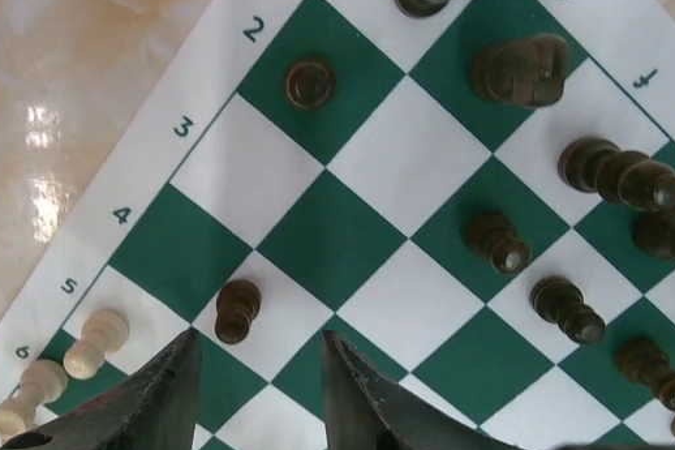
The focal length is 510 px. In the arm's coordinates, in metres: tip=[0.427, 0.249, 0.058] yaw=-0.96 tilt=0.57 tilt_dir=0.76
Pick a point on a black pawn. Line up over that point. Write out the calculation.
Black pawn: pixel (237, 309)
Spot straight below the gripper: (271, 297)
Error right in the picture ~ -0.009 m
Error up in the picture ~ 0.003 m
Picture right, in the arm's axes = (cos(yaw), sin(yaw)) = (cos(-0.96), sin(-0.96)) = (0.574, -0.819)
Picture up, in the arm's axes = (-sin(yaw), cos(yaw)) = (0.819, 0.574)
Move = error right * picture right + error up * picture up = -0.009 * (0.574, -0.819) + 0.003 * (0.819, 0.574) = (-0.003, 0.009) m
Goal = tip + move = (0.427, 0.249) + (-0.003, 0.009) = (0.424, 0.258) m
Length of the move = sqrt((-0.003)**2 + 0.009**2) = 0.009 m
Already lined up (within 0.02 m)? 0.009 < 0.02, so yes
